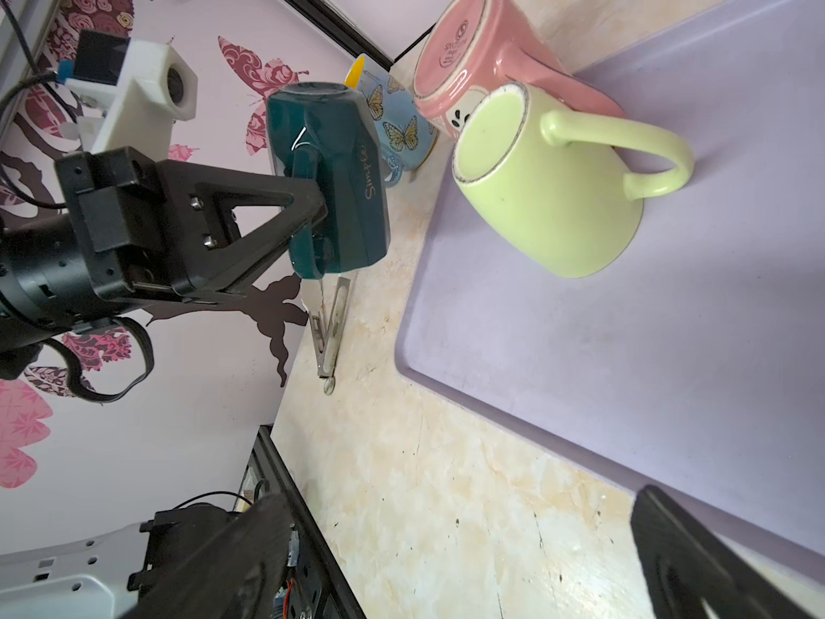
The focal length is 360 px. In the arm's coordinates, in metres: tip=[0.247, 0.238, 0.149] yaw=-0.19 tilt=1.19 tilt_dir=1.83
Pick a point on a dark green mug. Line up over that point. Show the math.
Dark green mug: at (323, 138)
Going straight down, the gripper lands at: (668, 521)
Offset right in the image ≈ -0.090 m
Offset up in the image ≈ 0.196 m
Image right, in the arm's axes = (cos(yaw), sin(yaw)) = (cos(-0.19), sin(-0.19)) = (0.982, -0.189)
Image up, in the arm's axes = (-sin(yaw), cos(yaw)) = (0.189, 0.982)
Move = offset right × image right + offset up × image up = -0.090 × (0.982, -0.189) + 0.196 × (0.189, 0.982) = (-0.051, 0.209) m
Goal = tip + move = (0.247, 0.238) + (-0.051, 0.209) = (0.196, 0.447) m
Length of the move = √((-0.051)² + 0.209²) = 0.215 m
Already lined up (within 0.02 m)? 0.215 ≥ 0.02, so no
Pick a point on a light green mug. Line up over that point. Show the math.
Light green mug: at (543, 176)
Going straight down, the gripper lands at: (668, 521)
Offset right in the image ≈ 0.012 m, ignoring height (the point only appears left of the landing spot because of the viewpoint)
Offset up in the image ≈ 0.145 m
Image right, in the arm's axes = (cos(yaw), sin(yaw)) = (cos(-0.19), sin(-0.19)) = (0.982, -0.189)
Image up, in the arm's axes = (-sin(yaw), cos(yaw)) = (0.189, 0.982)
Move = offset right × image right + offset up × image up = 0.012 × (0.982, -0.189) + 0.145 × (0.189, 0.982) = (0.039, 0.140) m
Goal = tip + move = (0.247, 0.238) + (0.039, 0.140) = (0.286, 0.378) m
Length of the move = √(0.039² + 0.140²) = 0.145 m
Already lined up (within 0.02 m)? 0.145 ≥ 0.02, so no
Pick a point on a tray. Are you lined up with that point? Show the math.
Tray: at (759, 369)
Going straight down, the gripper lands at: (668, 521)
Offset right in the image ≈ 0.057 m
Offset up in the image ≈ 0.057 m
Image right, in the arm's axes = (cos(yaw), sin(yaw)) = (cos(-0.19), sin(-0.19)) = (0.982, -0.189)
Image up, in the arm's axes = (-sin(yaw), cos(yaw)) = (0.189, 0.982)
Move = offset right × image right + offset up × image up = 0.057 × (0.982, -0.189) + 0.057 × (0.189, 0.982) = (0.067, 0.045) m
Goal = tip + move = (0.247, 0.238) + (0.067, 0.045) = (0.314, 0.283) m
Length of the move = √(0.067² + 0.045²) = 0.081 m
Lined up (within 0.02 m)? 0.081 ≥ 0.02, so no
